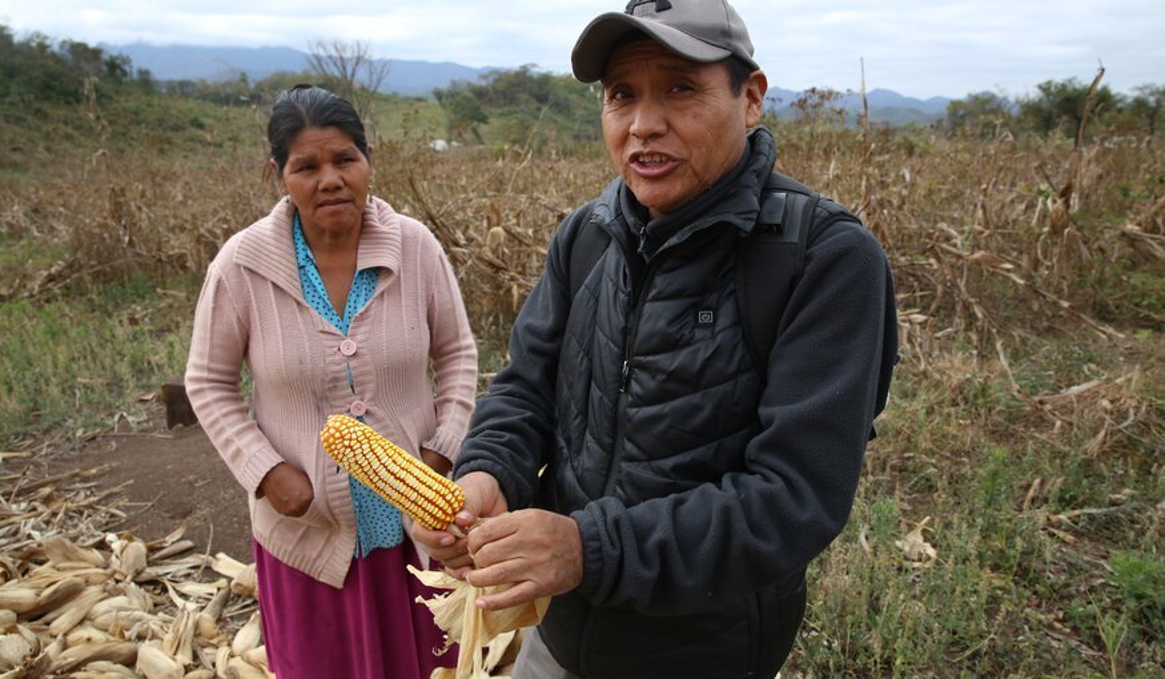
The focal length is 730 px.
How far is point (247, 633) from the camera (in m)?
2.901
